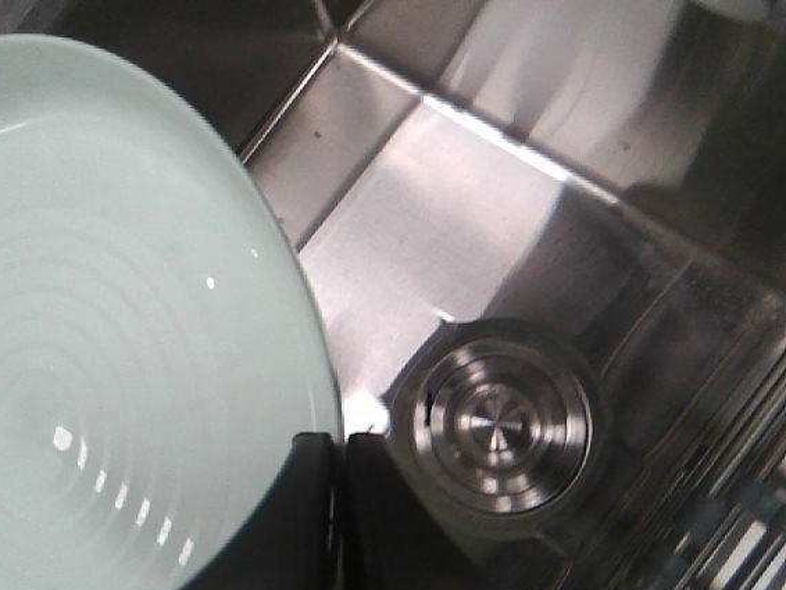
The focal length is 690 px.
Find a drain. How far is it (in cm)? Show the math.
Location: (497, 419)
Edge pixels: (399, 384), (594, 455)
Span in pixels = √((594 − 399)² + (455 − 384)²) = 208 px
True span ≈ 13.2 cm
Distance from the camera = focal length × true span ÷ span in pixels = 690 × 13.2 ÷ 208 = 43.8 cm
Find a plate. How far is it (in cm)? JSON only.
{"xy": [114, 371], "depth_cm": 17.3}
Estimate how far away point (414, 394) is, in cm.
47.6
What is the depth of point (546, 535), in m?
0.43
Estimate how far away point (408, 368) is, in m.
0.48
